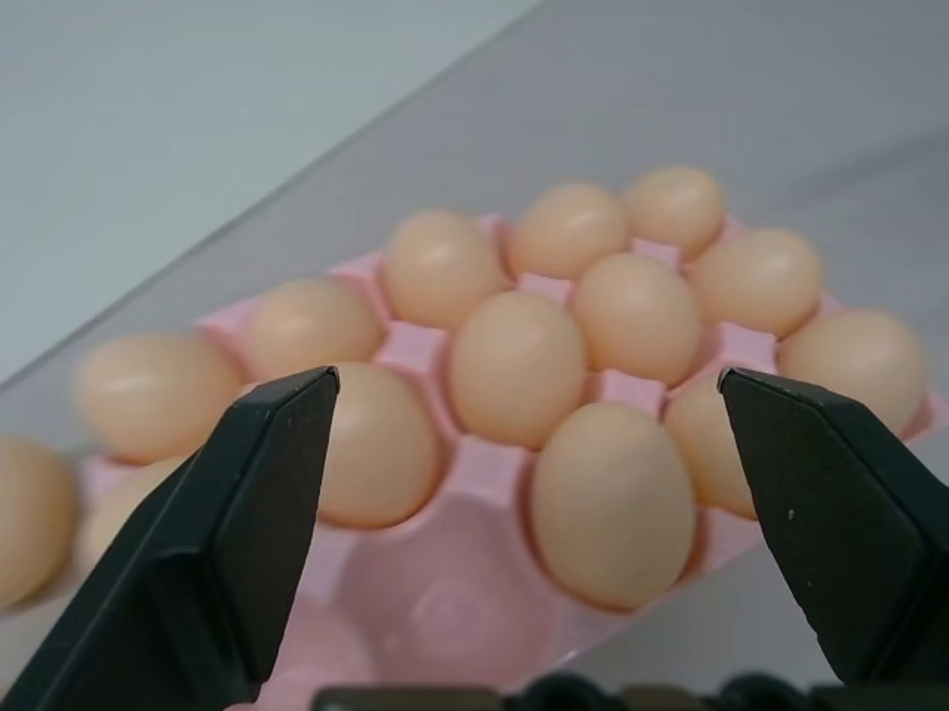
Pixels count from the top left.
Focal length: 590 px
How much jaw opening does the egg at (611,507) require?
39 millimeters
